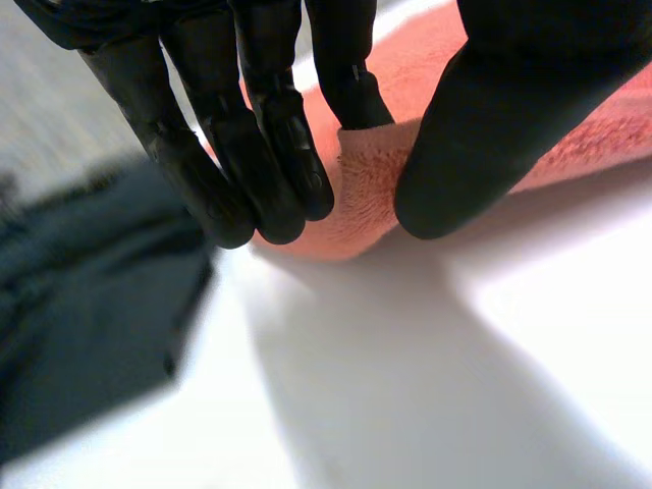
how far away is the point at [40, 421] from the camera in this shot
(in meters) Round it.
Approx. 0.21 meters
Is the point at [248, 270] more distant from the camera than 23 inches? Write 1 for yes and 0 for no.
0
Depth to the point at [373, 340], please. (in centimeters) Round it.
Approx. 18 centimeters
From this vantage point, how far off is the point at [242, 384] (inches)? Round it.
Approx. 7 inches
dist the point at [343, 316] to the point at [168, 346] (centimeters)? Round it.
Approx. 10 centimeters
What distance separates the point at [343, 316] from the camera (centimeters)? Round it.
Approx. 19 centimeters
